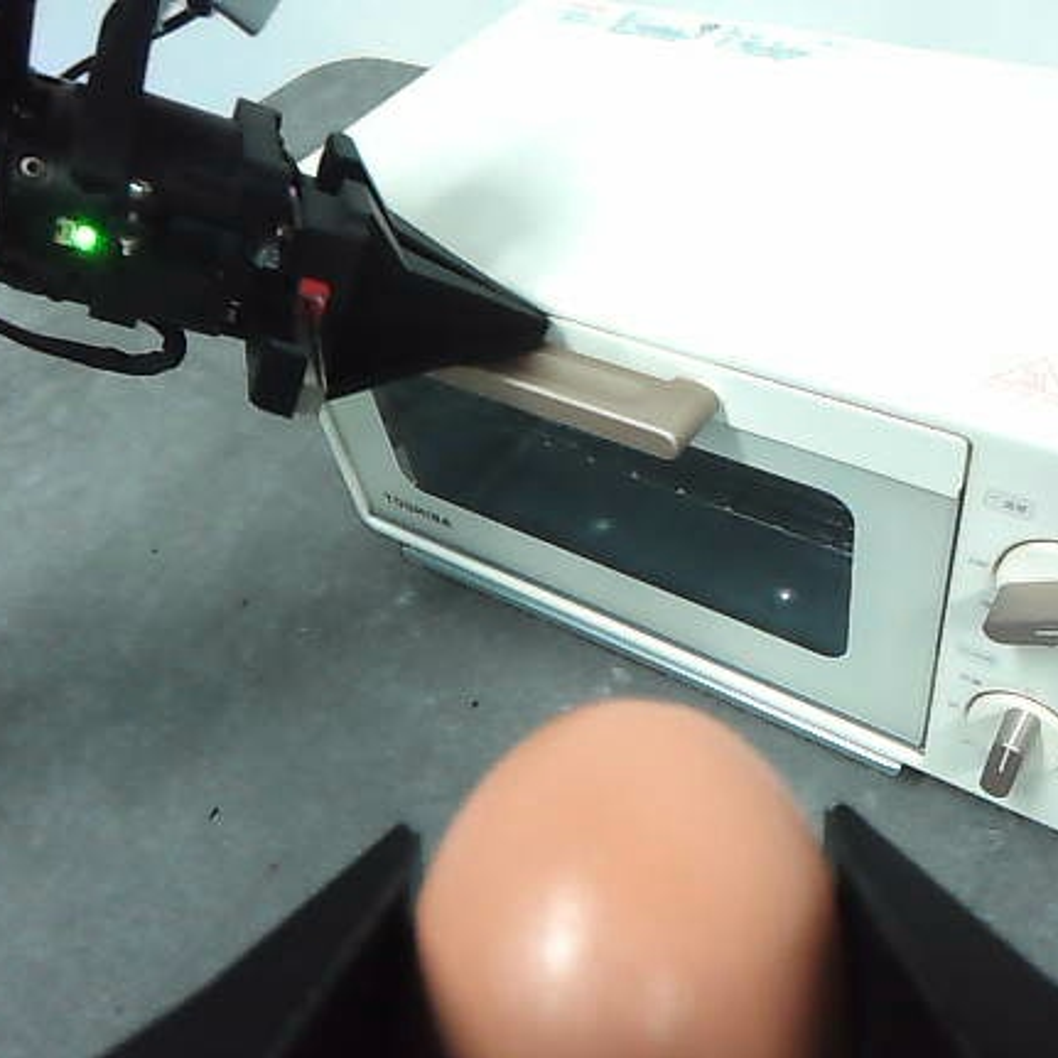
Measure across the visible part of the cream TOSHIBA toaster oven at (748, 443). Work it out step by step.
True span ~ 27.1 cm
Opposite edges: (665, 669), (896, 48)
Span in the image = sqrt((896 - 665)**2 + (669 - 48)**2) = 663 px
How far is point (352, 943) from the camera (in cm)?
9.2
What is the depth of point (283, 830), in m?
0.474
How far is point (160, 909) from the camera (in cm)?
45.6
